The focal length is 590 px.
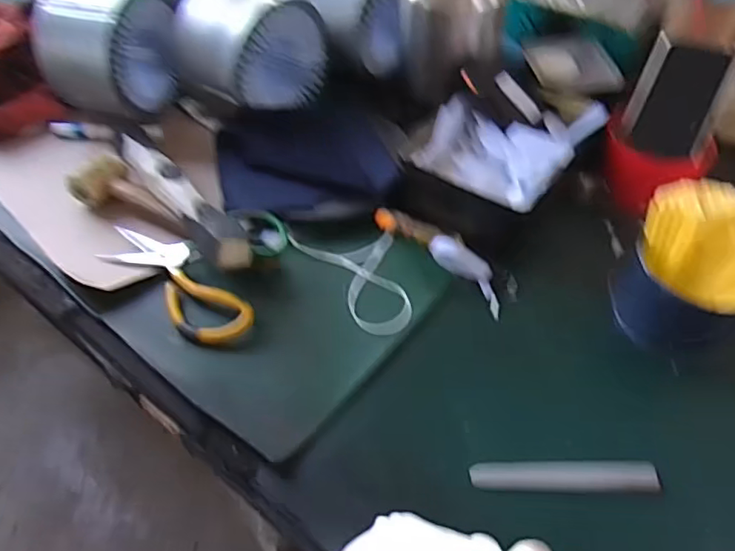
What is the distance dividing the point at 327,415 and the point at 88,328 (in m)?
0.24

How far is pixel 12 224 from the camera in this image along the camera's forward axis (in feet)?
2.07

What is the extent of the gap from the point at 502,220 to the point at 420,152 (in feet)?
0.37

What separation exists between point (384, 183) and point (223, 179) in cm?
18.4

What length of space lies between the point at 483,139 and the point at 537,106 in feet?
0.28

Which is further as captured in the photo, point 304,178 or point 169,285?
point 304,178

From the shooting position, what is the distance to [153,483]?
1.17m

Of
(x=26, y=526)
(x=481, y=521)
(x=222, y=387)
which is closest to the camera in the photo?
(x=481, y=521)

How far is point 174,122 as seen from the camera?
75.9 centimetres

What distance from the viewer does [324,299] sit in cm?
54.5

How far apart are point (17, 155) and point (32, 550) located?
805 millimetres

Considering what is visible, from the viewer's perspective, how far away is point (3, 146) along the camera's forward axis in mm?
755

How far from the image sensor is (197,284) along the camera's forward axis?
551 mm

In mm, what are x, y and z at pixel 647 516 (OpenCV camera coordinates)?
(200, 173, 424)

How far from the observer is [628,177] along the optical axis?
2.020 feet

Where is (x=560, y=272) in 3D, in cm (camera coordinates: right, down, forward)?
(19.3, -0.3, 59.0)

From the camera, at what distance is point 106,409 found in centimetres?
120.3

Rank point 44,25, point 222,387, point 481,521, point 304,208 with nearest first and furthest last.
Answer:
point 481,521 < point 222,387 < point 304,208 < point 44,25

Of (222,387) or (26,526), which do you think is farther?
(26,526)

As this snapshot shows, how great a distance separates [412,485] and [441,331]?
145mm

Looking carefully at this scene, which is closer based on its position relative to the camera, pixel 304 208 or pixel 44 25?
pixel 304 208

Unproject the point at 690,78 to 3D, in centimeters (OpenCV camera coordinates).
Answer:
(33.8, -20.6, 62.1)

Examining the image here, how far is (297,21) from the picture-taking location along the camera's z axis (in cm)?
69.1
